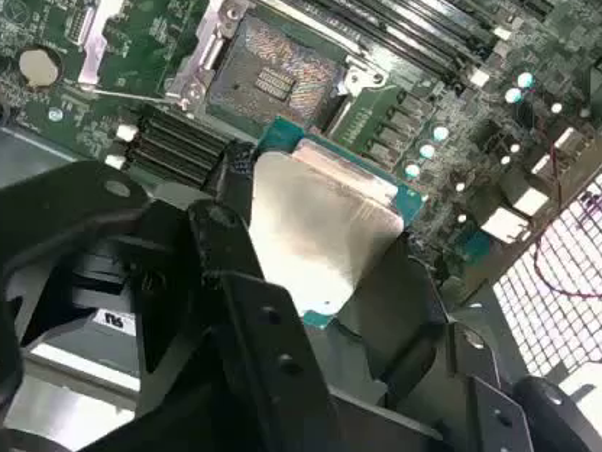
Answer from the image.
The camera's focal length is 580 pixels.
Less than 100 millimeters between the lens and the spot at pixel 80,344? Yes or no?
No
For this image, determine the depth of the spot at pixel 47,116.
Close to 318 millimeters.
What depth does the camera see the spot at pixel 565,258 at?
Looks like 297 millimeters.
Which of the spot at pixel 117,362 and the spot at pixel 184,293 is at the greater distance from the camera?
The farther one is the spot at pixel 117,362.
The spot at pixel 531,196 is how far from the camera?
317 millimeters from the camera.
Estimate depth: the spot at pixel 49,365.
215 millimeters or so.
